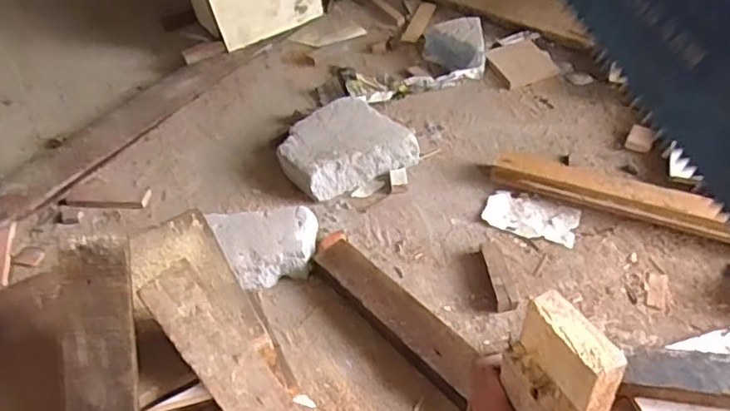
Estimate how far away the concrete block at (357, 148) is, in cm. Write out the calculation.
Opposite edges: (289, 179), (407, 127)
Actual span ≈ 24.0 cm
Span in the image = sqrt((407 - 289)^2 + (179 - 127)^2) = 129 px
Focal length ≈ 600 px
Distance = focal length * actual span / span in the image = 600 * 24.0 / 129 = 111.6 cm
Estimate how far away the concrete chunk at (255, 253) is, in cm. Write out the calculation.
Opposite edges: (208, 224), (318, 224)
Actual span ≈ 17.6 cm
Span in the image = 318 - 208 = 110 px
Distance = focal length * actual span / span in the image = 600 * 17.6 / 110 = 96.0 cm
